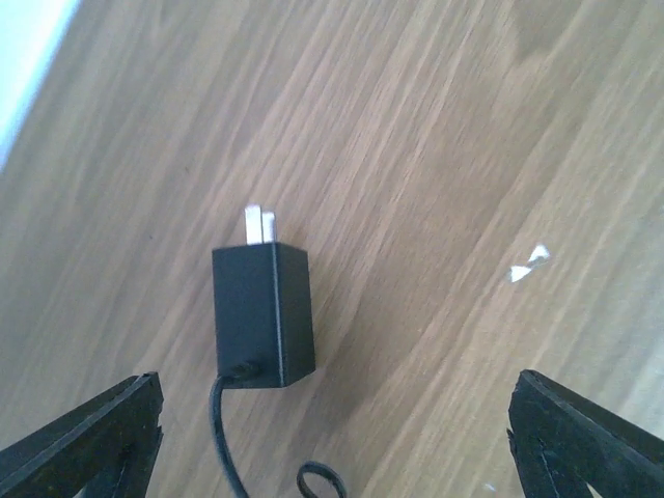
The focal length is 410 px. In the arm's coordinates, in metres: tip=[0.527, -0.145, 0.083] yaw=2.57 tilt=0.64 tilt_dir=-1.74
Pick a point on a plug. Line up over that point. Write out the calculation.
Plug: pixel (261, 275)
Spot straight below the gripper: (381, 364)
Offset right in the image ≈ -0.033 m
Offset up in the image ≈ 0.032 m
Image right, in the arm's axes = (cos(yaw), sin(yaw)) = (cos(2.57), sin(2.57)) = (-0.841, 0.541)
Image up, in the arm's axes = (-sin(yaw), cos(yaw)) = (-0.541, -0.841)
Move = offset right · image right + offset up · image up = -0.033 · (-0.841, 0.541) + 0.032 · (-0.541, -0.841) = (0.010, -0.045) m
Goal = tip + move = (0.527, -0.145) + (0.010, -0.045) = (0.537, -0.190) m
Distance to move = √(0.010² + (-0.045)²) = 0.046 m
Lined up to begin with (within 0.02 m)? 0.046 ≥ 0.02, so no
